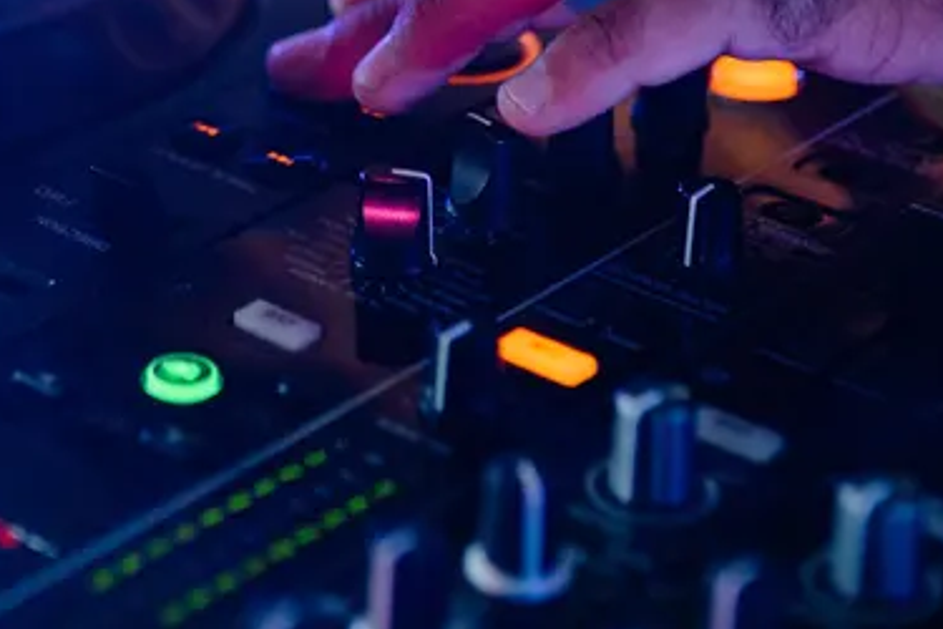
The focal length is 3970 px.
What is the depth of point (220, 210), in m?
0.784
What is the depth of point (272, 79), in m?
0.830
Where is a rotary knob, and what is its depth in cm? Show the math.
Location: (516, 537)
Edge pixels: (509, 456), (524, 602)
Size in pixels = √((524 - 509)² + (602 - 456)²) = 147 px
True size ≈ 2.4 cm
Depth = focal length × true size / size in pixels = 3970 × 2.4 / 147 = 64.8 cm
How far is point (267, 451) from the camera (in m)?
0.696
